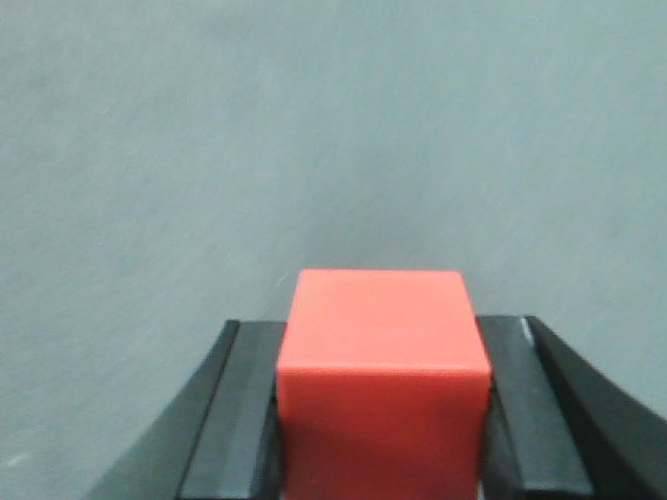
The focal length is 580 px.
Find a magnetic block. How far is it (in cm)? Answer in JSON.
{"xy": [386, 368], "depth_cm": 8.9}
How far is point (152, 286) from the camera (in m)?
0.315
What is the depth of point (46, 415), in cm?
27.6
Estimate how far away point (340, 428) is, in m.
0.093
